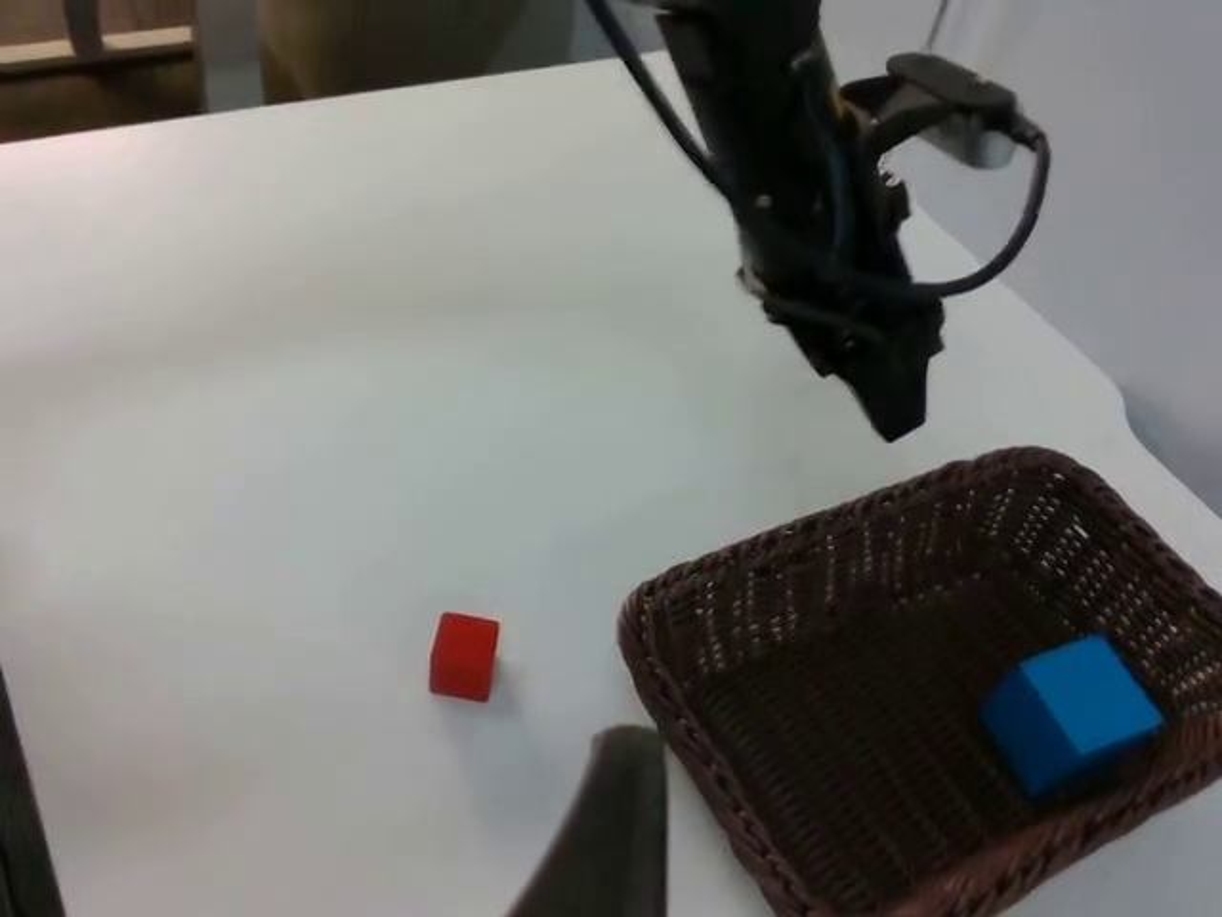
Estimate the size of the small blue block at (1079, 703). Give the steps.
Physical size ≈ 7.0 cm
Edge pixels: (1003, 751), (1128, 674)
Size in the image = sqrt((1128 - 1003)^2 + (751 - 674)^2) = 147 px
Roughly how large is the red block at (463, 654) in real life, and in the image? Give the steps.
Physical size ≈ 4.0 cm
Edge pixels: (457, 696), (470, 617)
Size in the image = sqrt((470 - 457)^2 + (696 - 617)^2) = 80 px
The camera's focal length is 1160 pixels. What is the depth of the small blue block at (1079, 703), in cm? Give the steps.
Distance = focal length * physical size / size in the image = 1160 * 7.0 / 147 = 55.2 cm
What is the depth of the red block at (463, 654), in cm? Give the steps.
Distance = focal length * physical size / size in the image = 1160 * 4.0 / 80 = 58.0 cm
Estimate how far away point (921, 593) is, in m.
0.656
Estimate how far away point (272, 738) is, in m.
0.549
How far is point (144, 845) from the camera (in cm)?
50.7
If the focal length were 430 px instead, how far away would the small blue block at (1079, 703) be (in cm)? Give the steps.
Distance = focal length * physical size / size in the image = 430 * 7.0 / 147 = 20.5 cm
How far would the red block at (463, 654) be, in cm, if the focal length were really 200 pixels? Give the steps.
Distance = focal length * physical size / size in the image = 200 * 4.0 / 80 = 10.0 cm
